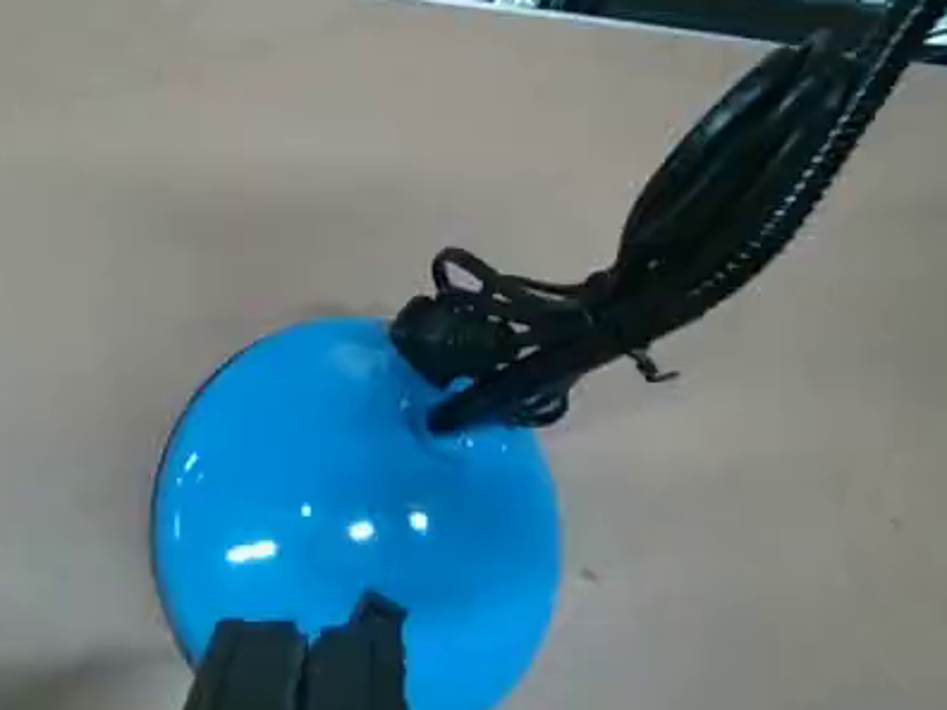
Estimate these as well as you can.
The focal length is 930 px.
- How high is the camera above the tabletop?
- roughly 28.4cm
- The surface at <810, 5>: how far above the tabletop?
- roughly 2.9cm
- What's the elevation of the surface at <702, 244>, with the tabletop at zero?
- roughly 15.0cm
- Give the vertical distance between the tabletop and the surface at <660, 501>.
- roughly 0.0cm
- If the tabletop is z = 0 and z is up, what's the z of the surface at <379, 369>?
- roughly 1.5cm
